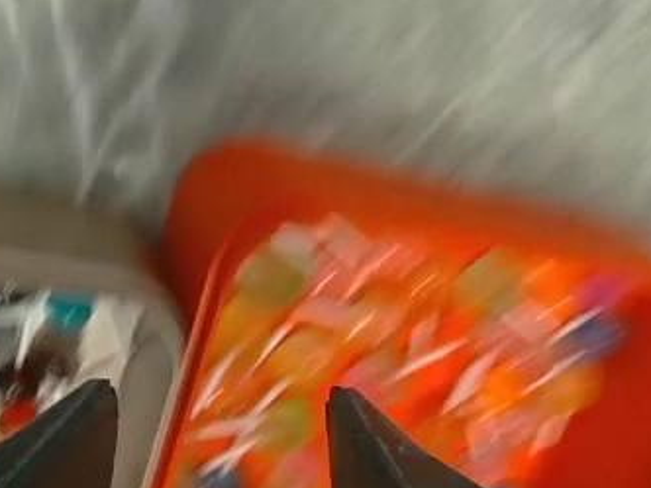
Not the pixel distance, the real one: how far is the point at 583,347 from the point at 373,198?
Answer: approx. 13.3 centimeters
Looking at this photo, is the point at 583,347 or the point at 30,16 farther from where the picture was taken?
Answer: the point at 583,347
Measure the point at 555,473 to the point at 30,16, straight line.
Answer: approx. 25.5 centimeters
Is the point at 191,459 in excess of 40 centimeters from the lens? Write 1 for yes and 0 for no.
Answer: 0
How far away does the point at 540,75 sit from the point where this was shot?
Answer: approx. 25.7 centimeters
